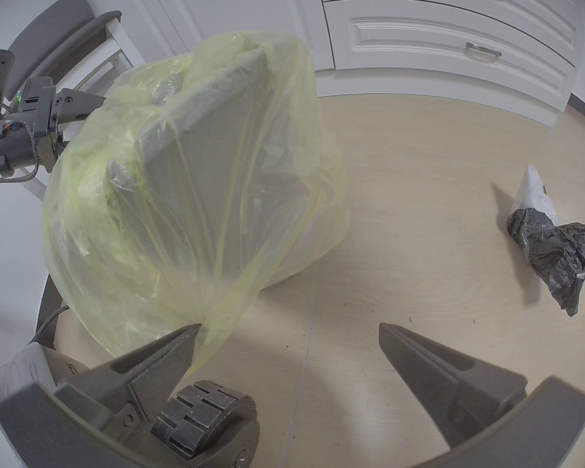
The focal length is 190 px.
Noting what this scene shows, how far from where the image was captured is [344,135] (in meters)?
0.38

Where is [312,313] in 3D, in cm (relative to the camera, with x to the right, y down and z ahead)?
(2.7, 10.3, 23.2)

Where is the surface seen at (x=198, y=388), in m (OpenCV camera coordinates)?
(-0.092, 0.153, 0.140)

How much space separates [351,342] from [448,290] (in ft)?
0.46

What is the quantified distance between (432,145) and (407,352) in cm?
41.0

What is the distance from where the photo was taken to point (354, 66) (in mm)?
381

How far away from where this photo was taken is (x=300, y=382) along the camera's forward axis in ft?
0.64

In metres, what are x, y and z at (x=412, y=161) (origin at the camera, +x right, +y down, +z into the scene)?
(0.223, -0.134, 0.301)

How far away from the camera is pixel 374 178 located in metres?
0.30

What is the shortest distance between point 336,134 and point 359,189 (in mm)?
172

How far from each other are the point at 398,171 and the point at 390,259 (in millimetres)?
166

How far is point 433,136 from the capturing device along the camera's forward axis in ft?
1.04

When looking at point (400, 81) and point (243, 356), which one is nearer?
point (243, 356)

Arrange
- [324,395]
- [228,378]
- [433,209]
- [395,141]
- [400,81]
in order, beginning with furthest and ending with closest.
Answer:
[400,81]
[395,141]
[433,209]
[228,378]
[324,395]

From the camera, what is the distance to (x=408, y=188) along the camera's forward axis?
0.28m

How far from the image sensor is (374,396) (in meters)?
0.17

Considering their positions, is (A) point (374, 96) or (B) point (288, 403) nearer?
(B) point (288, 403)

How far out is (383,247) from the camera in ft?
0.81

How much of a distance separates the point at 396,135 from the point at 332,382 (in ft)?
1.48

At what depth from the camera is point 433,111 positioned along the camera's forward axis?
1.167 ft

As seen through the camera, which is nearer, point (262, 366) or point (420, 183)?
point (262, 366)

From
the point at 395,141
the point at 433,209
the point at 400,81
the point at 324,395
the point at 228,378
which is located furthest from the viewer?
the point at 400,81

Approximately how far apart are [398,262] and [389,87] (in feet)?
1.63
